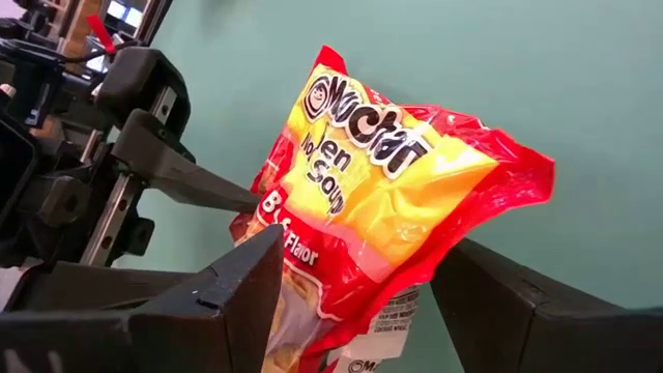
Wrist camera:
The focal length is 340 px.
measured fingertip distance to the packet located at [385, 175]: 0.03 m
